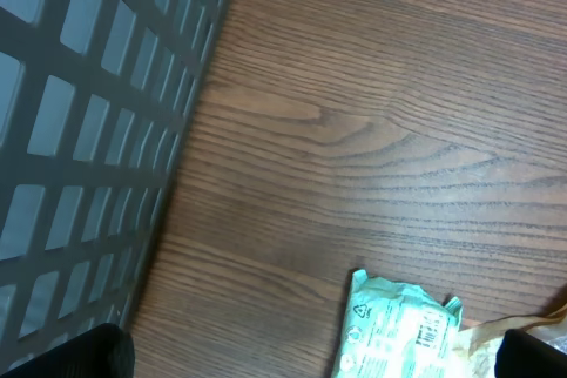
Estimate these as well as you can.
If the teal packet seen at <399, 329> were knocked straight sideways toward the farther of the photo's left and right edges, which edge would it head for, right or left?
Left
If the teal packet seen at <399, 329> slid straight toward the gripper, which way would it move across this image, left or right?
Left
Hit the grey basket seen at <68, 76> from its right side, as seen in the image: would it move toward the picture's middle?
No
